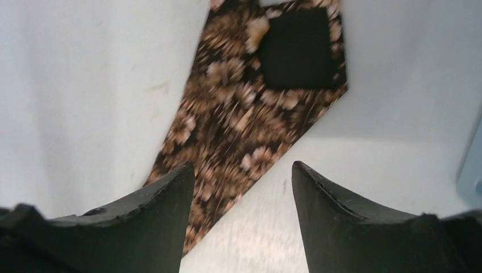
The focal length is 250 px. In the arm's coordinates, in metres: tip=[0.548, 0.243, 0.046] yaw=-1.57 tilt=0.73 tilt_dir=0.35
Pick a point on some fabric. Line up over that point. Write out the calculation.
Fabric: pixel (241, 120)
Spot straight below the gripper: (252, 155)
Gap right in the image ~ -0.007 m
Gap up in the image ~ 0.024 m
Image right, in the arm's axes = (cos(yaw), sin(yaw)) = (cos(-1.57), sin(-1.57)) = (0.001, -1.000)
Image up, in the arm's axes = (-sin(yaw), cos(yaw)) = (1.000, 0.001)
Move = gap right * image right + gap up * image up = -0.007 * (0.001, -1.000) + 0.024 * (1.000, 0.001) = (0.024, 0.007) m
Target = tip + move = (0.548, 0.243) + (0.024, 0.007) = (0.572, 0.250) m
Distance to move = sqrt(0.024**2 + 0.007**2) = 0.025 m
Lined up before the move (within 0.02 m)? 0.025 >= 0.02, so no
